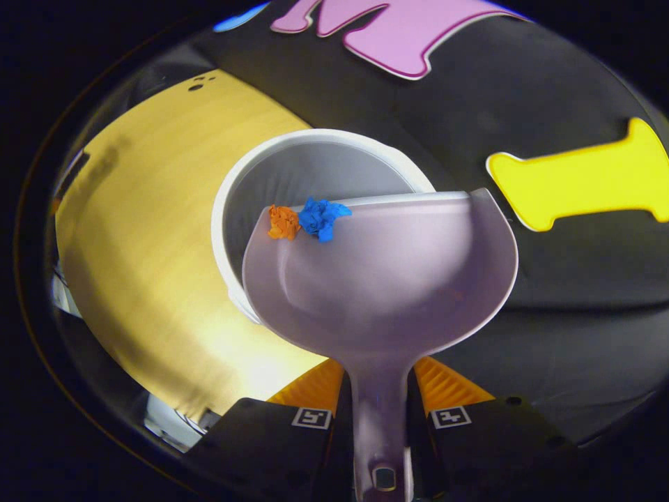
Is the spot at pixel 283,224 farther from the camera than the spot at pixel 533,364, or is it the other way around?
The spot at pixel 533,364
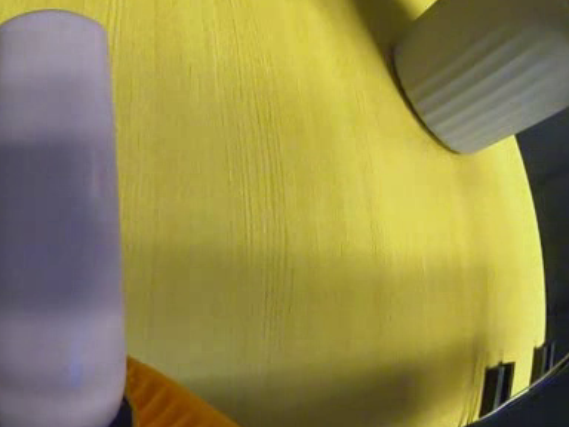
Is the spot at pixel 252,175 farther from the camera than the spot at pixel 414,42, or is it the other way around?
The spot at pixel 414,42
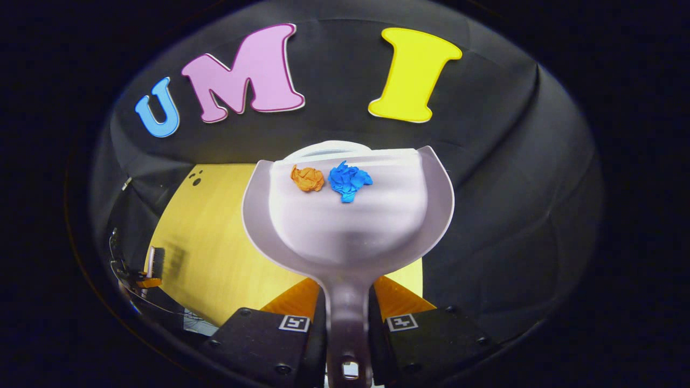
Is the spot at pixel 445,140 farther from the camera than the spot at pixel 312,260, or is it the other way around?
The spot at pixel 445,140
